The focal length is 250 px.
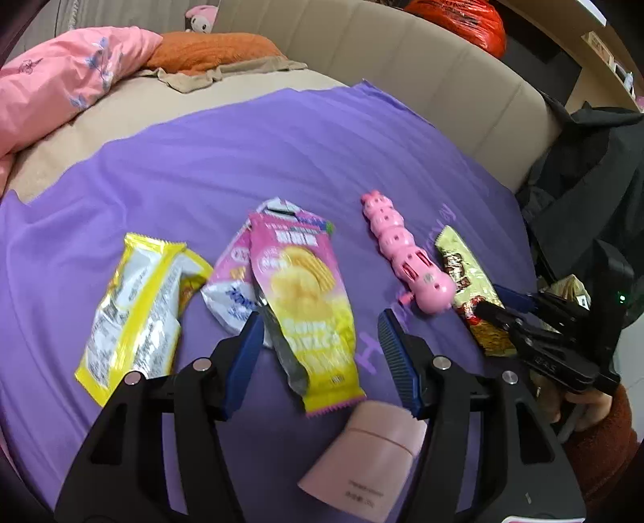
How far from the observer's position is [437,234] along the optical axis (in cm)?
27.1

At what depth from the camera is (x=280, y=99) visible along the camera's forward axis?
0.393 metres

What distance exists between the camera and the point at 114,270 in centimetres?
13.4

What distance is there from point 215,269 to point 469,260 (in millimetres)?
235

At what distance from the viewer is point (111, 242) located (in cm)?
14.5

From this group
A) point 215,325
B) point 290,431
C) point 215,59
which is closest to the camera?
point 290,431

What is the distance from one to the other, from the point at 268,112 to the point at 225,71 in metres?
0.258

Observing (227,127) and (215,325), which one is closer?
(215,325)

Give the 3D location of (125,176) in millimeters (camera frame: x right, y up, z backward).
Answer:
(-201, 83, -187)

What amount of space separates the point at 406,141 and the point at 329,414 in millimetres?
473

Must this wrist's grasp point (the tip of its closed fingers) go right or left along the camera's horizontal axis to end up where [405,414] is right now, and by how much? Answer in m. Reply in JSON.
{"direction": "right", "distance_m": 0.047}

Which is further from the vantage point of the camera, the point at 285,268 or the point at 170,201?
the point at 170,201

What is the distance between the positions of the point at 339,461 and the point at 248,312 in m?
0.101

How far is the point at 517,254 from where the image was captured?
31.4cm

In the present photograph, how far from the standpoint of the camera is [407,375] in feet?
0.247

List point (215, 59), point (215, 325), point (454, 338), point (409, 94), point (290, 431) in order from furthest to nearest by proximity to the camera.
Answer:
point (409, 94) → point (215, 59) → point (454, 338) → point (215, 325) → point (290, 431)

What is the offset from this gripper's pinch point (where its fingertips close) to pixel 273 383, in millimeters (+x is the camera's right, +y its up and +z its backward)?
(-28, -42, -4)

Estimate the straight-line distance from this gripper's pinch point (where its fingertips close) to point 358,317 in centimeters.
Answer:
5.6

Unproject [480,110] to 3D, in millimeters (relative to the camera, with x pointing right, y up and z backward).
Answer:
(454, 414, -490)

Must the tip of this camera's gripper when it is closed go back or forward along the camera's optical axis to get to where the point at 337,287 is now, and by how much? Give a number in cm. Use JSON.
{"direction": "forward", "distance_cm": 2.5}

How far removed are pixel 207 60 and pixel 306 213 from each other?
519mm

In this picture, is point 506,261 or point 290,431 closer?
point 290,431

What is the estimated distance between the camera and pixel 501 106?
17.51 inches

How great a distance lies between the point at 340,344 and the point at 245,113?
0.361m

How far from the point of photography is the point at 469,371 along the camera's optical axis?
17.1 centimetres

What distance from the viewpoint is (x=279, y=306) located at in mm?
133

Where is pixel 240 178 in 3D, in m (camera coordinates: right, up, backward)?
(-0.078, 0.079, -0.228)
